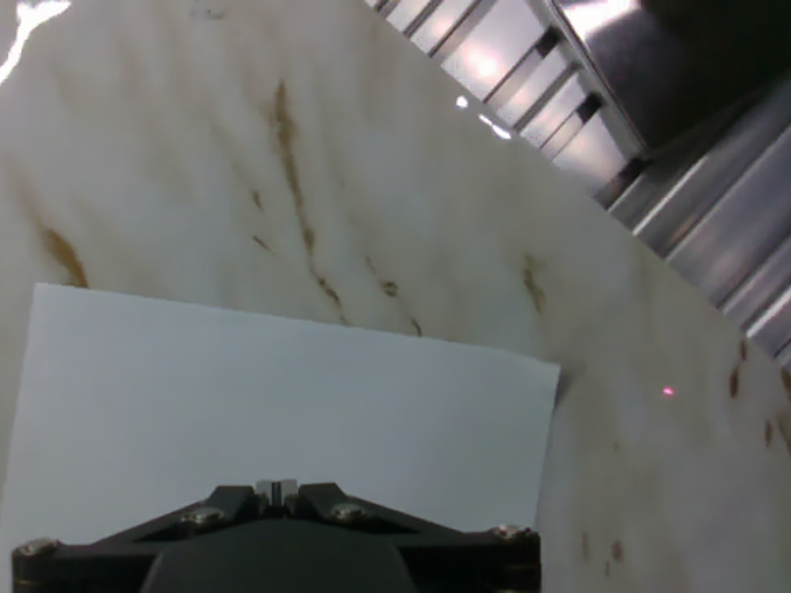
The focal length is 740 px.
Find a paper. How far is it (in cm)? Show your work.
Location: (188, 397)
Opposite edges: (11, 436), (534, 511)
Apparent size = √((534 - 11)² + (511 - 436)²) = 528 px
Actual size ≈ 29.2 cm
Depth = focal length × actual size / apparent size = 740 × 29.2 / 528 = 40.9 cm
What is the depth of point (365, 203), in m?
0.409
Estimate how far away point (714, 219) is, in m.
0.395
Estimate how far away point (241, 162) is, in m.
0.416
